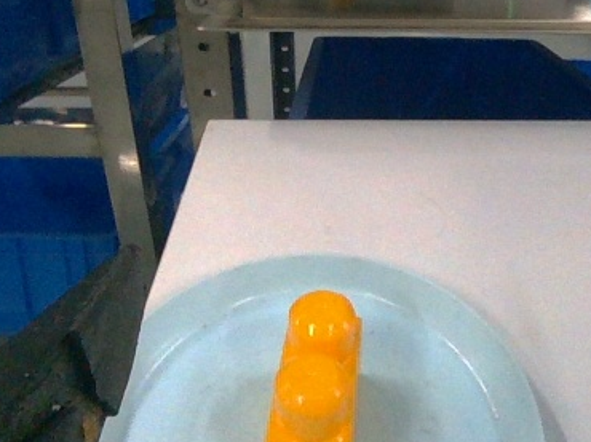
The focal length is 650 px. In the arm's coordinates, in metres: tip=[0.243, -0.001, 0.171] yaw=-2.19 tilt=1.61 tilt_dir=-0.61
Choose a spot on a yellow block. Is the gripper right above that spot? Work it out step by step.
Yellow block: at (315, 399)
Spot straight below the gripper: below the picture
Offset right in the picture ≈ -0.019 m
Offset up in the picture ≈ 0.071 m
Picture right, in the arm's axes = (cos(yaw), sin(yaw)) = (cos(-2.19), sin(-2.19)) = (-0.580, -0.814)
Picture up, in the arm's axes = (-sin(yaw), cos(yaw)) = (0.814, -0.580)
Move = offset right × picture right + offset up × picture up = -0.019 × (-0.580, -0.814) + 0.071 × (0.814, -0.580) = (0.069, -0.026) m
New position = tip + move = (0.243, -0.001) + (0.069, -0.026) = (0.312, -0.027) m
Distance to move = √(0.069² + (-0.026)²) = 0.074 m
Lined up (within 0.02 m)? 0.074 ≥ 0.02, so no
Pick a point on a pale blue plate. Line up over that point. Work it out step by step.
Pale blue plate: at (462, 378)
Spot straight below the gripper: below the picture
Offset right in the picture ≈ 0.043 m
Offset up in the picture ≈ 0.120 m
Picture right, in the arm's axes = (cos(yaw), sin(yaw)) = (cos(-2.19), sin(-2.19)) = (-0.580, -0.814)
Picture up, in the arm's axes = (-sin(yaw), cos(yaw)) = (0.814, -0.580)
Move = offset right × picture right + offset up × picture up = 0.043 × (-0.580, -0.814) + 0.120 × (0.814, -0.580) = (0.073, -0.105) m
New position = tip + move = (0.243, -0.001) + (0.073, -0.105) = (0.316, -0.106) m
Distance to move = √(0.073² + (-0.105)²) = 0.128 m
Lined up before moving (within 0.02 m)? 0.128 ≥ 0.02, so no
